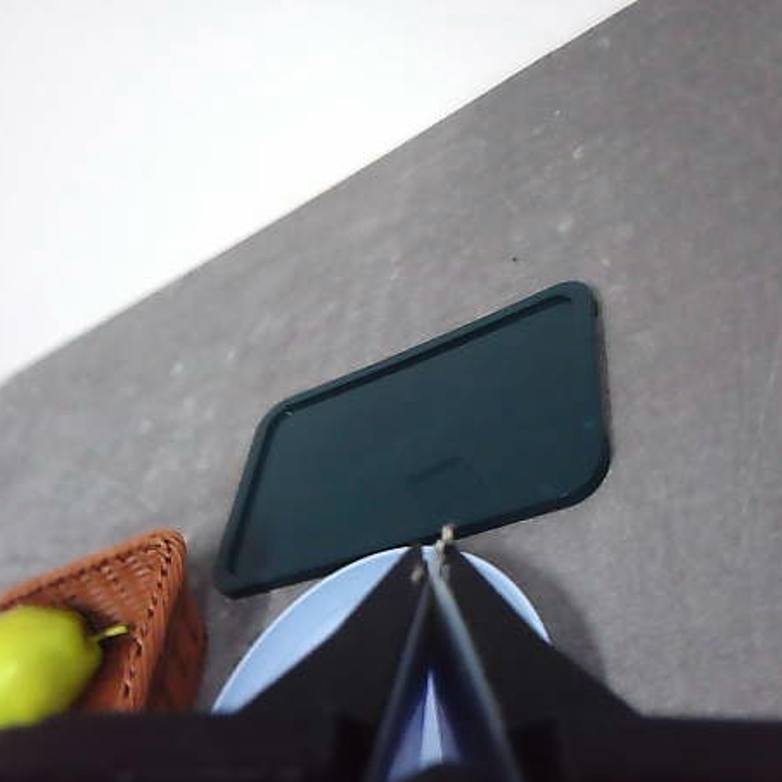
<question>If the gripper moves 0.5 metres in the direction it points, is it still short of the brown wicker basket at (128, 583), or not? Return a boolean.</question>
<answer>false</answer>
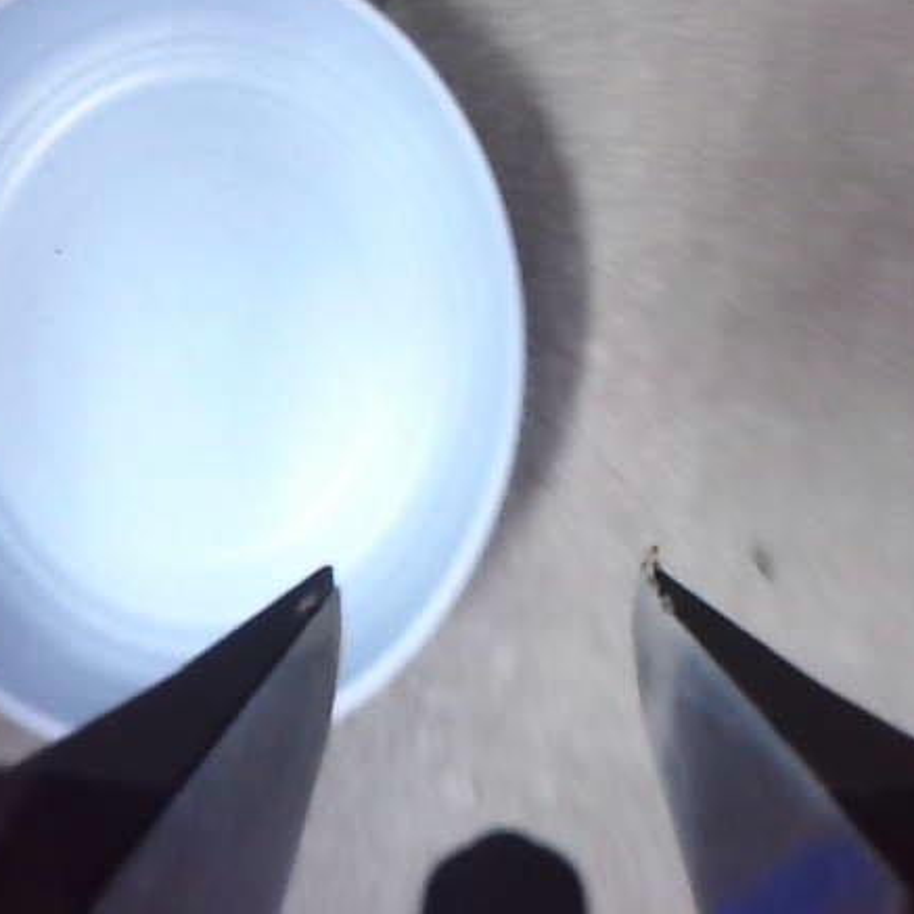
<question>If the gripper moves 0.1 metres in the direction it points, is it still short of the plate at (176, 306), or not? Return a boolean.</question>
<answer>true</answer>
